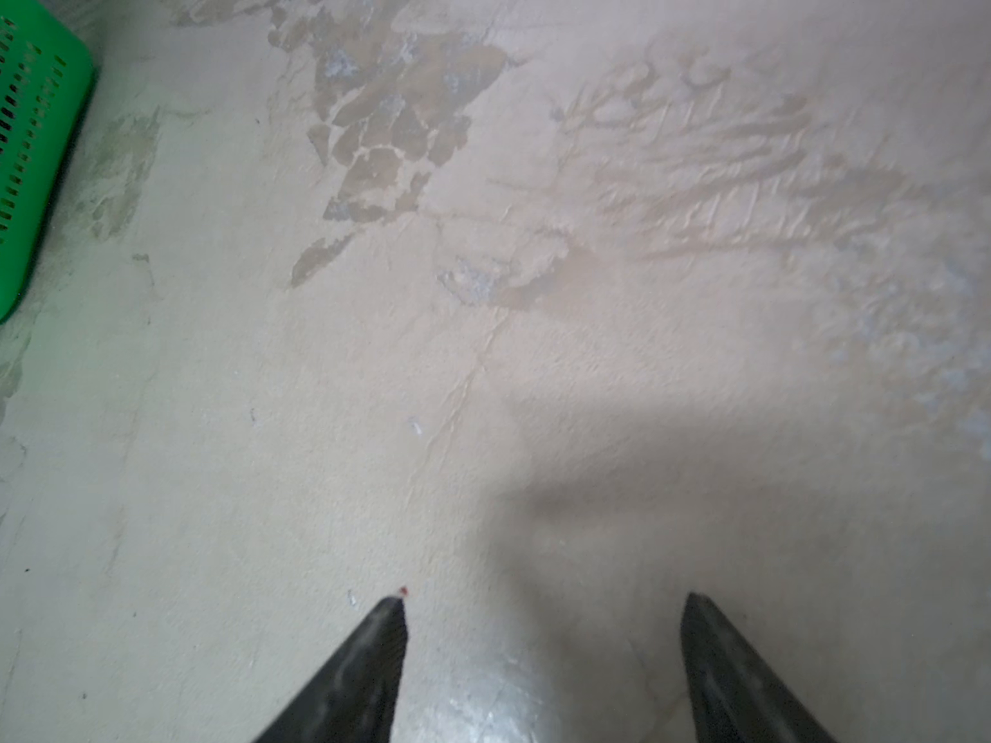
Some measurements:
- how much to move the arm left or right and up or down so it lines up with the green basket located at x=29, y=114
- 312 mm to the left, 105 mm up.
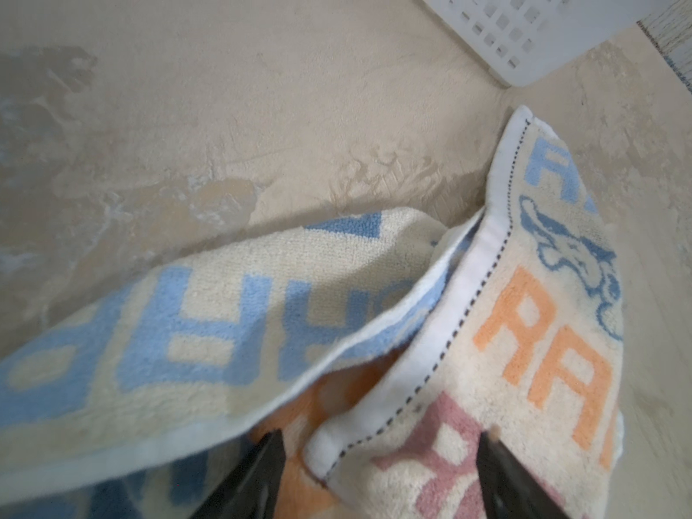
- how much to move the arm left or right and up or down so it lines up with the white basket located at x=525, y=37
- 91 mm to the right, 117 mm up.
